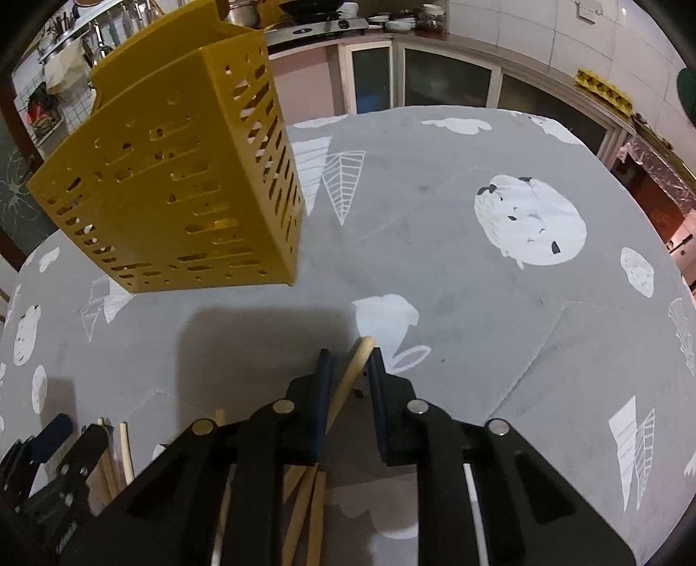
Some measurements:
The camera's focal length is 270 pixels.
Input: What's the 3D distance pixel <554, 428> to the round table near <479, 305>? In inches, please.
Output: 3.3 in
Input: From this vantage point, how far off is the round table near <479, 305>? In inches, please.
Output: 5.3 in
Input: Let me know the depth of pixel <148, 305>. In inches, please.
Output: 6.1 in
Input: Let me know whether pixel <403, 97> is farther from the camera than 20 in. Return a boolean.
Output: true
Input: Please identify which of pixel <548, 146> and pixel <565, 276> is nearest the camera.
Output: pixel <565, 276>
